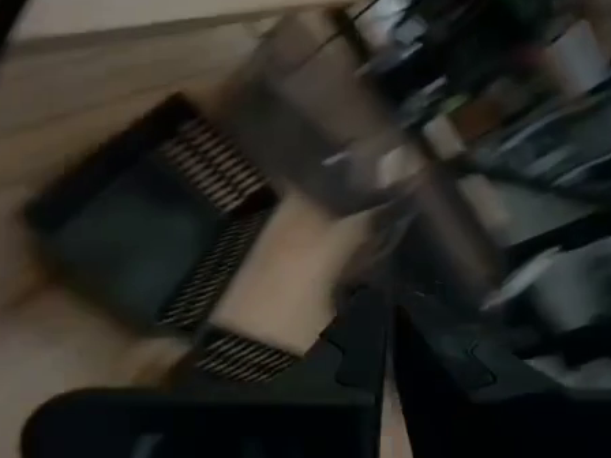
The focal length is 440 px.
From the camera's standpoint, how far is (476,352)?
0.066m

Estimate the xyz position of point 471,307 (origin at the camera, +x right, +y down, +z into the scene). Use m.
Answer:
(0.187, 0.088, 0.480)

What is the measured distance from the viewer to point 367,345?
0.229 ft

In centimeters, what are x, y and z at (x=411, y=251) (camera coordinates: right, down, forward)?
(11.3, 2.4, 46.1)

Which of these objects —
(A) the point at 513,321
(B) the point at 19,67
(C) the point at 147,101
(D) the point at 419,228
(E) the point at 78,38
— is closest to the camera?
(E) the point at 78,38

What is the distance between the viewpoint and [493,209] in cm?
84.4

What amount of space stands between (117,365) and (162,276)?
0.067m

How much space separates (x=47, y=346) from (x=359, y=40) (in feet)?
2.004

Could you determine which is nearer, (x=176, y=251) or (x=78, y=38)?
(x=78, y=38)

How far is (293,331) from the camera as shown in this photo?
0.388m

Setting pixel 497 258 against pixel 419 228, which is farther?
pixel 497 258

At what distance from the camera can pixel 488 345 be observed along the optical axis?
0.225 feet

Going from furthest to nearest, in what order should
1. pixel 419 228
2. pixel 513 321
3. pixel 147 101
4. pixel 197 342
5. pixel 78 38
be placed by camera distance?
pixel 513 321 → pixel 419 228 → pixel 147 101 → pixel 197 342 → pixel 78 38

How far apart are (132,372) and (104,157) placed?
0.144 m

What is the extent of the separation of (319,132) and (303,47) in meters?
0.205

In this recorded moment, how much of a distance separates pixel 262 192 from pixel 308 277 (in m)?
0.105

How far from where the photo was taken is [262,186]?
359mm

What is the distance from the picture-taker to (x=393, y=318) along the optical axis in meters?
0.093

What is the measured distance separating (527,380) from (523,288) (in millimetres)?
746

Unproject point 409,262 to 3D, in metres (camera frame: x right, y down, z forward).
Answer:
(0.114, 0.036, 0.470)

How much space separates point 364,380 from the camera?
0.195 ft

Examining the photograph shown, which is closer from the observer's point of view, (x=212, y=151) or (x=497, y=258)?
(x=212, y=151)

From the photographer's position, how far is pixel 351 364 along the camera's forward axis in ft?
0.210
